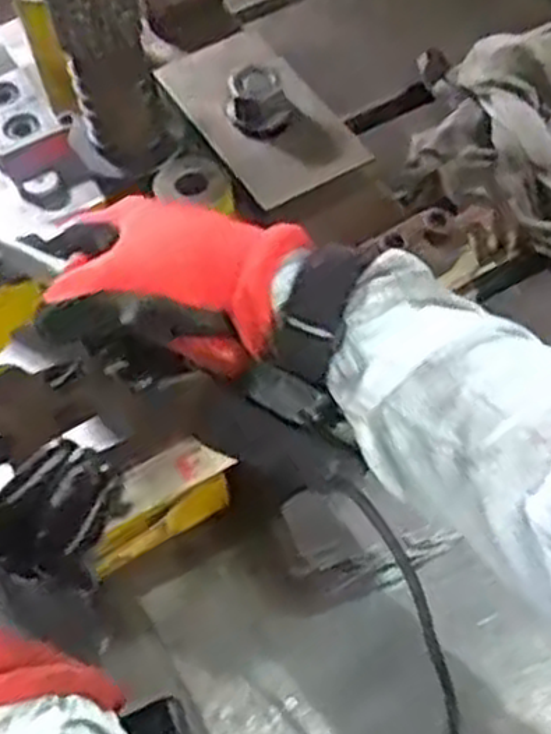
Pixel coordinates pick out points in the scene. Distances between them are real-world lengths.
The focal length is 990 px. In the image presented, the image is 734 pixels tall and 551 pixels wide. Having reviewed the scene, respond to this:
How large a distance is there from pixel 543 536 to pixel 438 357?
0.076m

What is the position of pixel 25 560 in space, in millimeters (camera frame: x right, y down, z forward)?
(-105, 82, 416)

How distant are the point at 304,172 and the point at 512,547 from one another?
13.03 inches

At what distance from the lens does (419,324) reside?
1.222 ft

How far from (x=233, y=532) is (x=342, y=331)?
0.269m

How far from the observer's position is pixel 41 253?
463 mm

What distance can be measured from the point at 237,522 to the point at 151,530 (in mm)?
54

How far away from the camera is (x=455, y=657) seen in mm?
593

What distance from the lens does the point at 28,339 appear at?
1.573 feet

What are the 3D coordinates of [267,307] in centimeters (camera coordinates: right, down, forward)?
(-0.3, -2.3, 39.1)

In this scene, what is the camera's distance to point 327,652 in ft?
1.969

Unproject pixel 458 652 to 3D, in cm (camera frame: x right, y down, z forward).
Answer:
(11.3, 17.6, 59.2)

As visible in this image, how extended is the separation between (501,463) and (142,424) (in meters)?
0.272

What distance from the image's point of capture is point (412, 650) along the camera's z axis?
59.4 cm

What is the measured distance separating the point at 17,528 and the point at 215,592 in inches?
8.94

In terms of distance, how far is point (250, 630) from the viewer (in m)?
0.606

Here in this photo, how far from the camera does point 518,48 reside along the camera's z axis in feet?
2.625

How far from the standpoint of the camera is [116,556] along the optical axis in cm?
60.5
